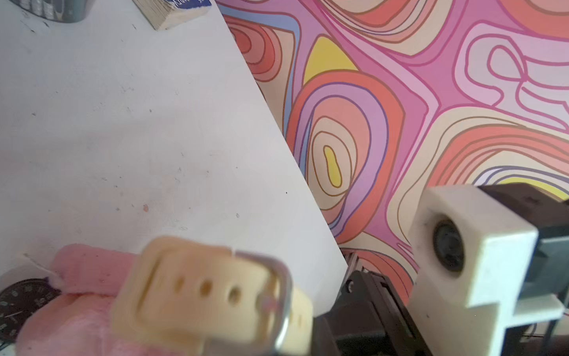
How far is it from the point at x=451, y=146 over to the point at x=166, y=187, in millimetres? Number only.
466

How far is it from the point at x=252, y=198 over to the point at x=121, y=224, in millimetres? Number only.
189

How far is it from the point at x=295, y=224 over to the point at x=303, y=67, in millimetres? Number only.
300

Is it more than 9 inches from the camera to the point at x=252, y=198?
Yes

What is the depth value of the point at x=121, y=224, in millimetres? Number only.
275

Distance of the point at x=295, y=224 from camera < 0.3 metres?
No

